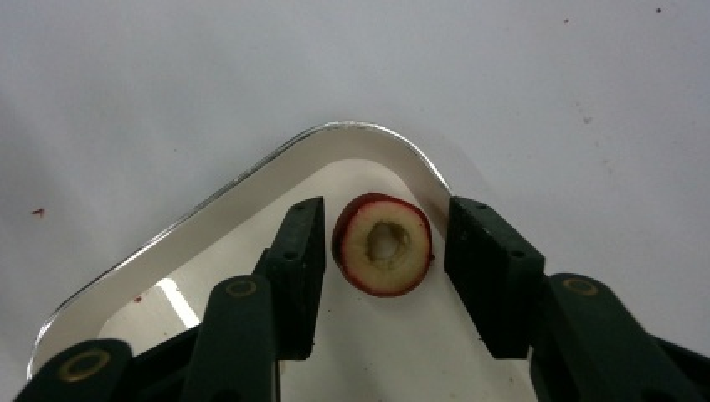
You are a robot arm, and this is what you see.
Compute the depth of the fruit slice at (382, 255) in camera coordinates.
110 mm

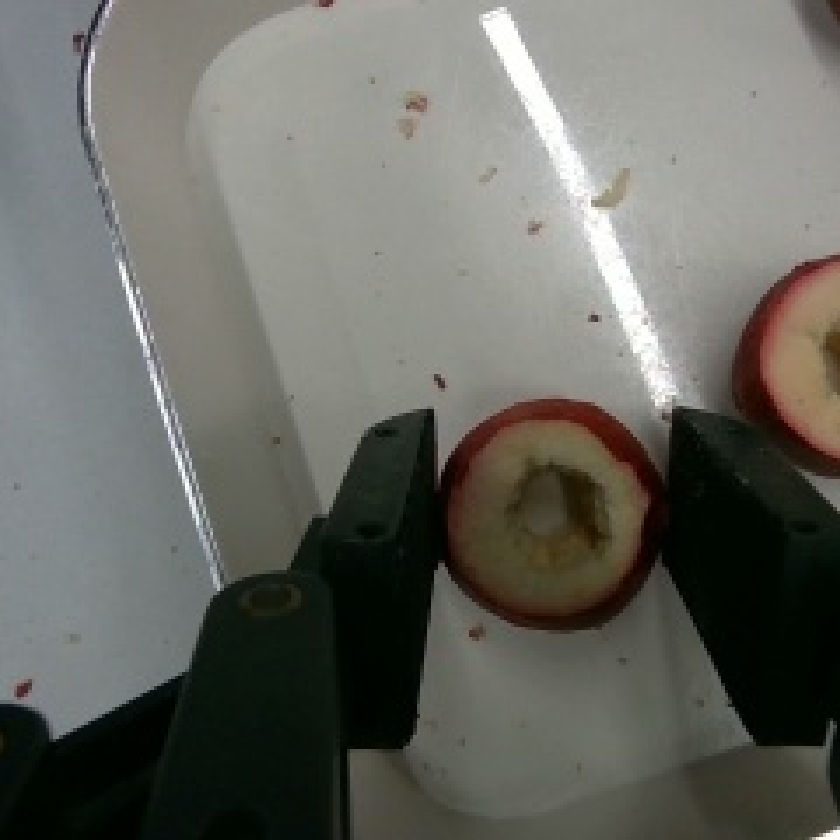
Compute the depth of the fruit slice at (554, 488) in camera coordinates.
86 mm

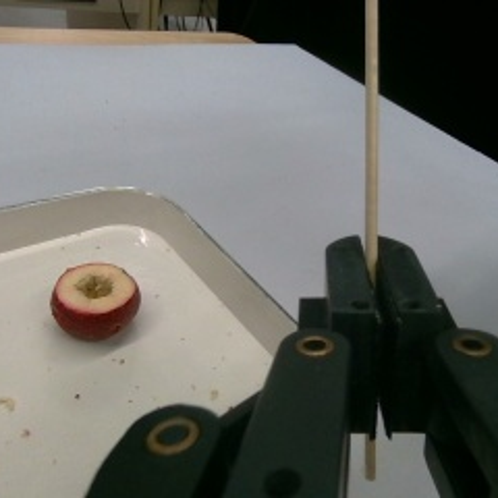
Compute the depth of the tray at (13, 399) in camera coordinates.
142 mm

